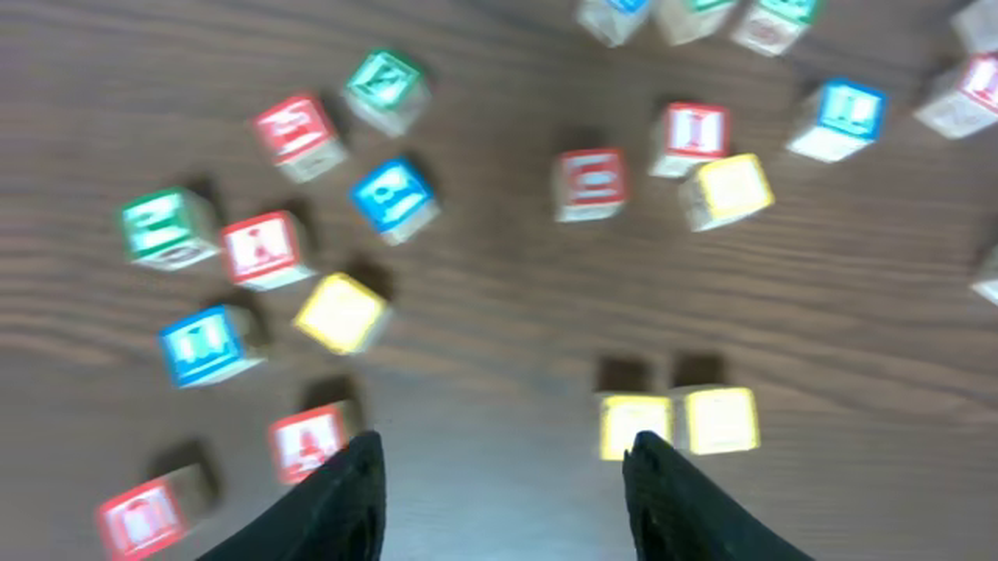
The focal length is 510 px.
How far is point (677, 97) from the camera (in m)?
0.305
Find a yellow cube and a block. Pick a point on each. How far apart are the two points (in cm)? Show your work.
Yellow cube: pixel (345, 312), depth ≈ 24.9 cm
Block: pixel (167, 218), depth ≈ 25.2 cm
Gap across the image ≈ 10.2 cm
Depth gap = 25.2 − 24.9 = 0.3 cm
Distance = √(gap across the image² + depth gap²) = √(10.2² + 0.3²) = 10.2 cm
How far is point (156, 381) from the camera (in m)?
0.270
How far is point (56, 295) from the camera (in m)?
0.275
